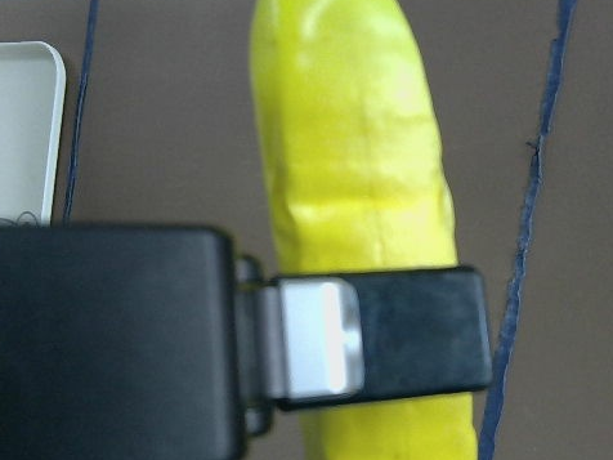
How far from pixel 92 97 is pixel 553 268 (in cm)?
41.2

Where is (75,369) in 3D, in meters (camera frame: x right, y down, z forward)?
(-0.028, 0.017, 0.074)

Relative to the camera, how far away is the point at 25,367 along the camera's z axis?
7.2cm

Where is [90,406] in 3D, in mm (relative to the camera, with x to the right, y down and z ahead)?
(-27, 22, 74)

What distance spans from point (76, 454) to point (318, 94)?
7.0 cm

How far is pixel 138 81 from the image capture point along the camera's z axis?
1.679 feet

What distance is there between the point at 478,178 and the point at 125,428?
1.047ft

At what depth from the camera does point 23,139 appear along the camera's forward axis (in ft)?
1.904

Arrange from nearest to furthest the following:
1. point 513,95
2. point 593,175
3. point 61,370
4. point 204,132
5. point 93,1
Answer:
point 61,370 → point 593,175 → point 513,95 → point 204,132 → point 93,1

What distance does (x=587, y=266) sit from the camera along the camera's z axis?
1.075 feet

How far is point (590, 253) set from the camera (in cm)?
32.7

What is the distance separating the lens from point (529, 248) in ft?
1.128

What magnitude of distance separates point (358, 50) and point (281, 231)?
3.5cm

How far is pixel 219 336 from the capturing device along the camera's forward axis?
0.273ft

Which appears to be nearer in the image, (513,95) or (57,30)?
(513,95)

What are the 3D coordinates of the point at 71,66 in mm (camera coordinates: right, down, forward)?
(-212, -148, 555)

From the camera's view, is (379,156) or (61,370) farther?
(379,156)

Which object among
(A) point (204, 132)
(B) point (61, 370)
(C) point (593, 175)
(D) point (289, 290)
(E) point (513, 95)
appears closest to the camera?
(B) point (61, 370)

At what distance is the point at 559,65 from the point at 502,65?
3.3 cm

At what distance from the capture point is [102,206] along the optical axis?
1.728 ft

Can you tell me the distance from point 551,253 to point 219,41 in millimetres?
293

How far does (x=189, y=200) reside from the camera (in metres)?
0.477

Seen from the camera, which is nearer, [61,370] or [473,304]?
[61,370]
